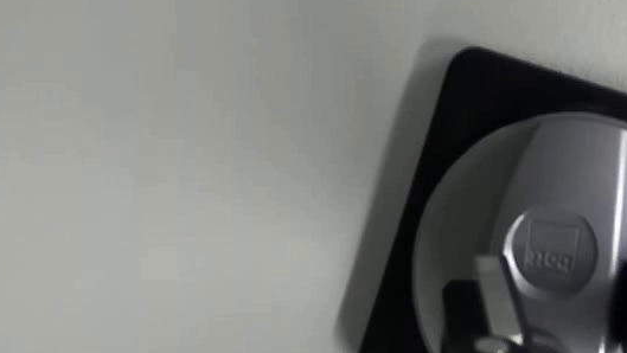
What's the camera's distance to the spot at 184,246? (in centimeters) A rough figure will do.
I'd say 24 cm.
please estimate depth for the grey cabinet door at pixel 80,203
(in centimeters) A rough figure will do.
Approximately 27 cm.
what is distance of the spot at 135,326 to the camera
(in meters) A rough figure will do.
Depth: 0.25 m.
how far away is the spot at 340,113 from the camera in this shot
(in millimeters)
Around 213 mm.
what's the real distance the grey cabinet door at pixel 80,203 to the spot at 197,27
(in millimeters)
Around 70 mm, point to point.
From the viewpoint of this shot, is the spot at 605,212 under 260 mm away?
yes
